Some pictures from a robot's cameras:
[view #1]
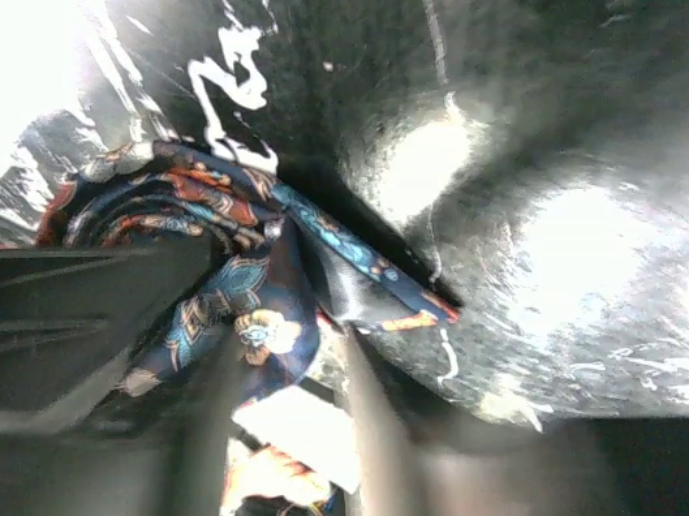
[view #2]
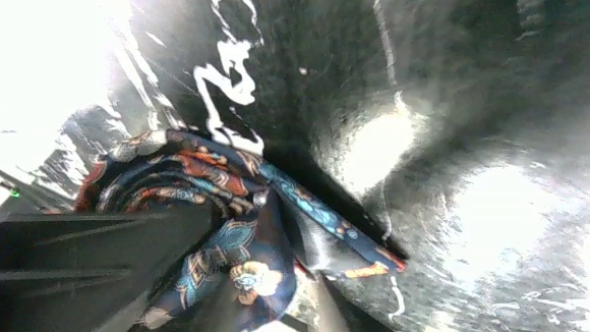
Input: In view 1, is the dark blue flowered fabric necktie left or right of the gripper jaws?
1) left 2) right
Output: 1
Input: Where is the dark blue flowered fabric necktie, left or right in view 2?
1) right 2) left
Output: 2
